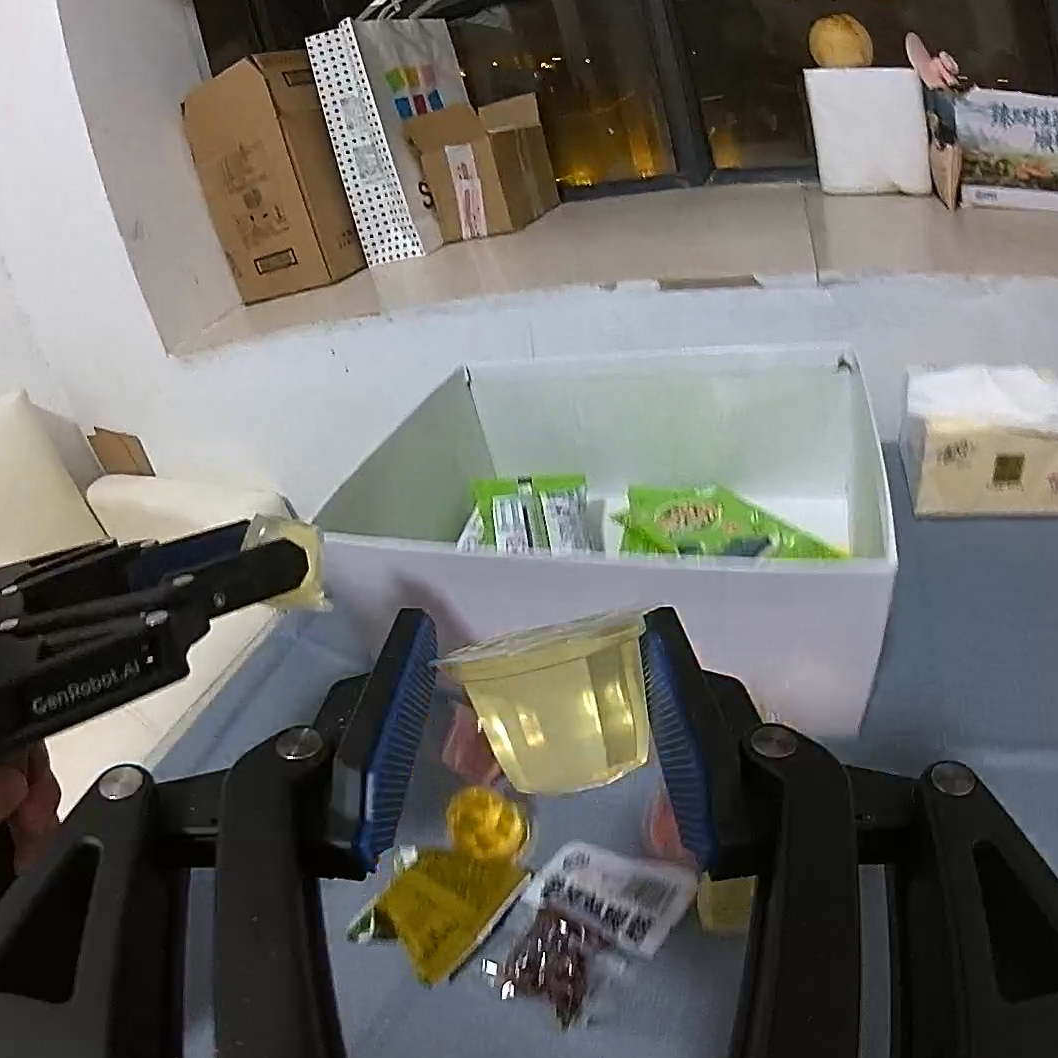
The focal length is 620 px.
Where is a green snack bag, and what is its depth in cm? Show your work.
Location: (533, 514)
Edge pixels: (481, 519), (586, 511)
Apparent size = sqrt((586 - 481)^2 + (519 - 511)^2) = 105 px
Actual size ≈ 7.4 cm
Depth = focal length * actual size / apparent size = 620 * 7.4 / 105 = 43.7 cm
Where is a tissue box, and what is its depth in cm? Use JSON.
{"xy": [994, 441], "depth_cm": 31.1}
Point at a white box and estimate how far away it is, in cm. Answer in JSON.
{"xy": [767, 423], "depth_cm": 39.2}
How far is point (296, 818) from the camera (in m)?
0.062
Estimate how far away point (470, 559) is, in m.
0.265
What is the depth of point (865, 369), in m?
0.468
